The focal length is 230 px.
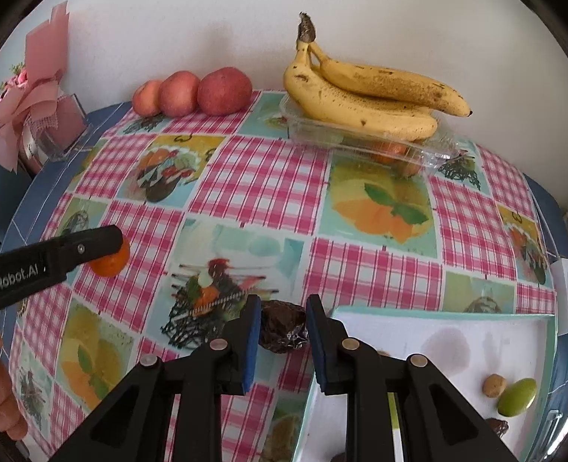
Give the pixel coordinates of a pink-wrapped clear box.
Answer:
(47, 124)

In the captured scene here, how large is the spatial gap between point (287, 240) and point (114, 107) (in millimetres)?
551

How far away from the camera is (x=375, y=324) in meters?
0.148

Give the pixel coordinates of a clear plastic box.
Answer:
(364, 139)

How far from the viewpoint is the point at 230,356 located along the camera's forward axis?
0.069 metres

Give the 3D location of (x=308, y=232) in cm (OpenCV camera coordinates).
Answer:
(2.1, 0.1, 19.1)

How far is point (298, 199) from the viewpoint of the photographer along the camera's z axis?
0.679 feet

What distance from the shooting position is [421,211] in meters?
0.199

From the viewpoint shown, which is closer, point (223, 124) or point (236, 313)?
point (236, 313)

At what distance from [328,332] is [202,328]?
0.394 ft

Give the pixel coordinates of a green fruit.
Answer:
[516, 396]

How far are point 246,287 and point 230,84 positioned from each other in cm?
25.5

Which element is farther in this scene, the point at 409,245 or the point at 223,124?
the point at 223,124

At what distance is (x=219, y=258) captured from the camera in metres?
0.187

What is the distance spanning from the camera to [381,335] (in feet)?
0.480

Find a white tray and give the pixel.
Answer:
(468, 333)

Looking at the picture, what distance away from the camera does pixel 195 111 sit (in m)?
0.316

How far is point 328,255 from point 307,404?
4.46 inches

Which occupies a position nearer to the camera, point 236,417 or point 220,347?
point 220,347

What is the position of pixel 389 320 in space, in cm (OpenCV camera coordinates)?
(7.7, 6.3, 14.4)

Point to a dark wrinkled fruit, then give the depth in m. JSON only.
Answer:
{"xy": [283, 331], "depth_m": 0.099}

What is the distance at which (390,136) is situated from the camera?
183mm
